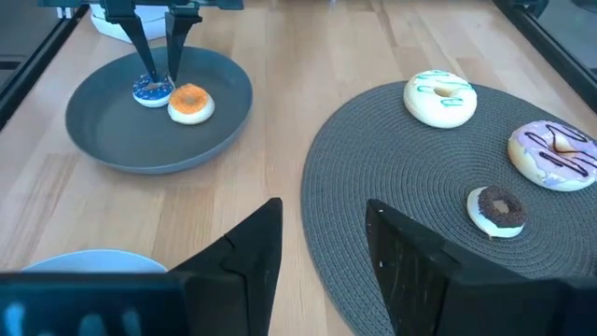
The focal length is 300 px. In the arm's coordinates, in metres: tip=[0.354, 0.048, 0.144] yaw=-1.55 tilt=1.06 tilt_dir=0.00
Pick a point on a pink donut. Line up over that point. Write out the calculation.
Pink donut: pixel (557, 151)
Going straight down, the gripper lands at: (306, 323)
Gap right in the picture ≈ 0.259 m
Gap up in the picture ≈ 0.157 m
Picture right, in the arm's axes = (cos(yaw), sin(yaw)) = (cos(-1.55), sin(-1.55)) = (0.021, -1.000)
Picture up, in the arm's axes = (-sin(yaw), cos(yaw)) = (1.000, 0.021)
Move = gap right × picture right + gap up × picture up = 0.259 × (0.021, -1.000) + 0.157 × (1.000, 0.021) = (0.162, -0.256) m
New position = tip + move = (0.354, 0.048) + (0.162, -0.256) = (0.516, -0.208) m
Length of the move = √(0.162² + (-0.256)²) = 0.303 m
Already lined up (within 0.02 m)? 0.303 ≥ 0.02, so no
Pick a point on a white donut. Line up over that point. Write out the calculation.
White donut: pixel (438, 97)
Going straight down, the gripper lands at: (306, 323)
Gap right in the picture ≈ 0.154 m
Gap up in the picture ≈ 0.231 m
Picture right, in the arm's axes = (cos(yaw), sin(yaw)) = (cos(-1.55), sin(-1.55)) = (0.021, -1.000)
Picture up, in the arm's axes = (-sin(yaw), cos(yaw)) = (1.000, 0.021)
Move = gap right × picture right + gap up × picture up = 0.154 × (0.021, -1.000) + 0.231 × (1.000, 0.021) = (0.234, -0.149) m
New position = tip + move = (0.354, 0.048) + (0.234, -0.149) = (0.588, -0.101) m
Length of the move = √(0.234² + (-0.149)²) = 0.277 m
Already lined up (within 0.02 m)? 0.277 ≥ 0.02, so no
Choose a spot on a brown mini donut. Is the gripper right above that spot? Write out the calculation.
Brown mini donut: pixel (497, 208)
Going straight down, the gripper lands at: (306, 323)
Gap right in the picture ≈ 0.174 m
Gap up in the picture ≈ 0.093 m
Picture right, in the arm's axes = (cos(yaw), sin(yaw)) = (cos(-1.55), sin(-1.55)) = (0.021, -1.000)
Picture up, in the arm's axes = (-sin(yaw), cos(yaw)) = (1.000, 0.021)
Move = gap right × picture right + gap up × picture up = 0.174 × (0.021, -1.000) + 0.093 × (1.000, 0.021) = (0.097, -0.172) m
New position = tip + move = (0.354, 0.048) + (0.097, -0.172) = (0.451, -0.124) m
Length of the move = √(0.097² + (-0.172)²) = 0.197 m
Lined up (within 0.02 m)? 0.197 ≥ 0.02, so no
